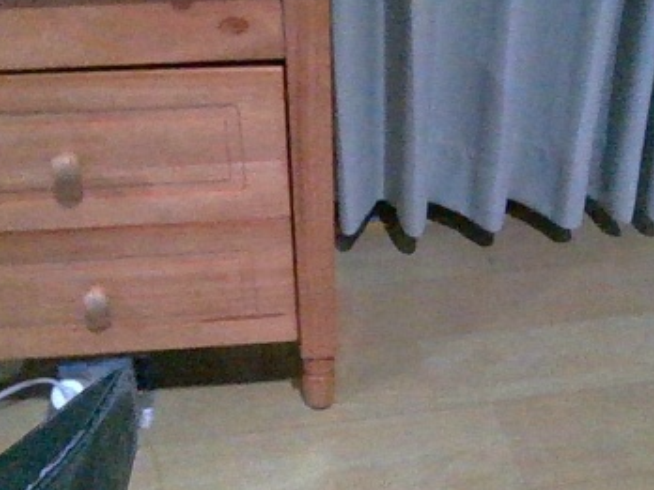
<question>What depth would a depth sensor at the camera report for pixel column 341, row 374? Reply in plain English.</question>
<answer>Pixel column 341, row 374 is at a depth of 93.9 centimetres.</answer>
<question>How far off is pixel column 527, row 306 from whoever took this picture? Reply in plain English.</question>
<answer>Measured from the camera, pixel column 527, row 306 is 103.9 centimetres away.</answer>
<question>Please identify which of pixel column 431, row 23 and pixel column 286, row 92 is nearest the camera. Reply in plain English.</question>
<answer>Depth-wise, of pixel column 431, row 23 and pixel column 286, row 92, the nearer is pixel column 286, row 92.</answer>
